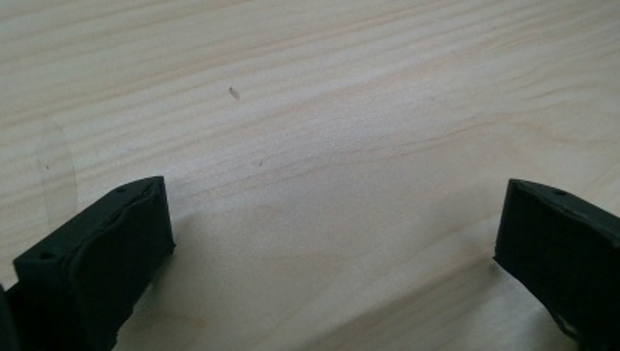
Q: I want to know how far pixel column 186, row 122 is from the camera. A rough figure will do.
A: 11 cm
Q: Is distance camera to pixel column 110, row 166 smaller than 5 cm? Return a boolean.
A: false
Q: Could you figure out which of pixel column 223, row 271 and pixel column 78, row 71 is farther away?
A: pixel column 78, row 71
Q: Please estimate how far pixel column 110, row 166 lies from pixel column 186, row 122. A rough figure will do.
A: 3 cm
Q: How far away does pixel column 146, row 144 sit from the point where this was shot? A rough figure will do.
A: 11 cm
Q: I'm wondering how far pixel column 175, row 235 is from pixel column 78, row 71. A rough figure will do.
A: 7 cm
Q: depth from camera for pixel column 175, row 235
A rough figure will do.
A: 10 cm
